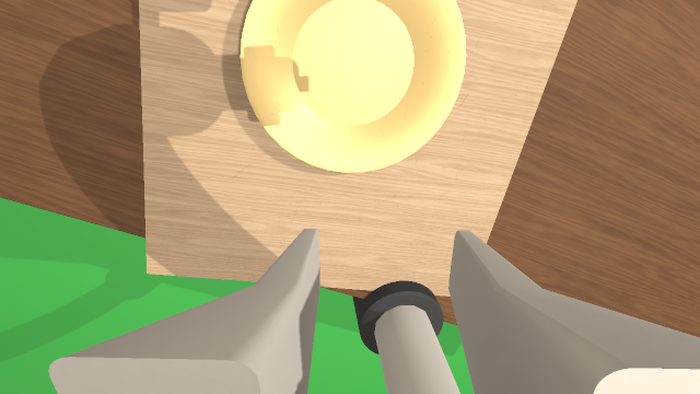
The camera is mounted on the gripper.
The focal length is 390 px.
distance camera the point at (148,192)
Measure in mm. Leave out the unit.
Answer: 335
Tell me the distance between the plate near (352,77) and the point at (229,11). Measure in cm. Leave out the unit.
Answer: 10.2
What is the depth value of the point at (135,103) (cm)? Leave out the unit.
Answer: 30.4
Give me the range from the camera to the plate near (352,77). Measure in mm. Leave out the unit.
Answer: 311
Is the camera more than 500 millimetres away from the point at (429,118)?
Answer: No.
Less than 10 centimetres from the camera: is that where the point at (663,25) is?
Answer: No.
